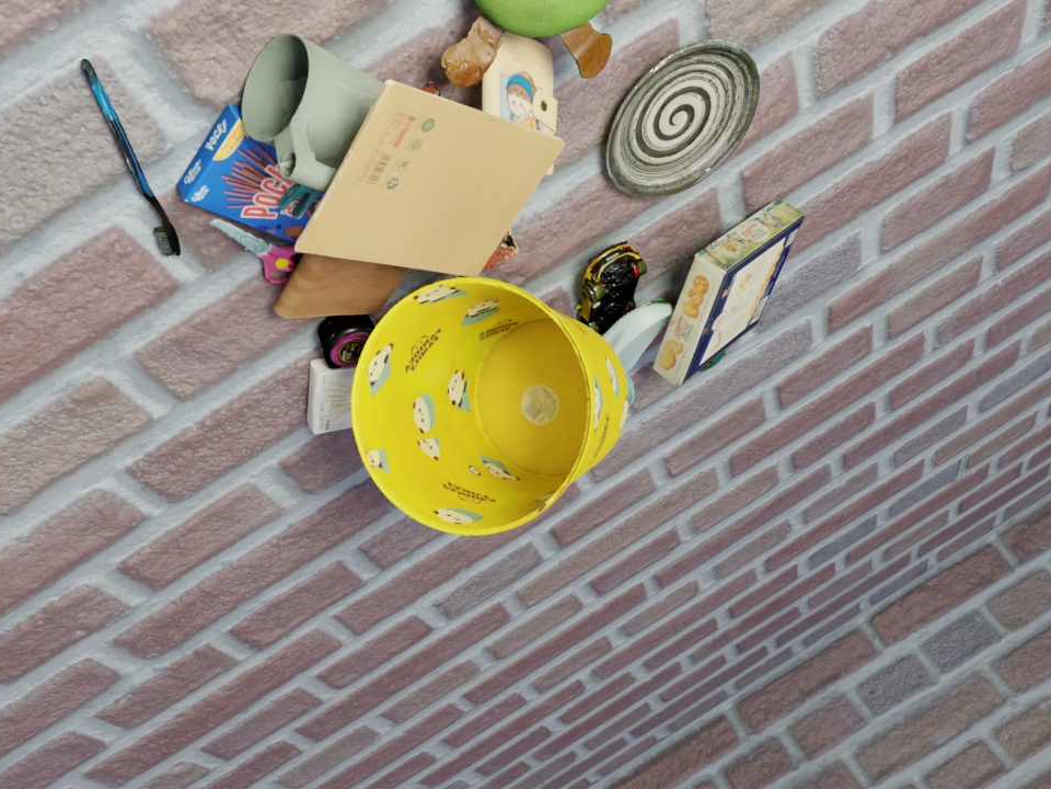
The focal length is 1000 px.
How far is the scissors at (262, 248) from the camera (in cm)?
87.7
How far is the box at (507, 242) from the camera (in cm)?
88.8
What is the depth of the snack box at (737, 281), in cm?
119.6
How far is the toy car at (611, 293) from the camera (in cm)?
113.6
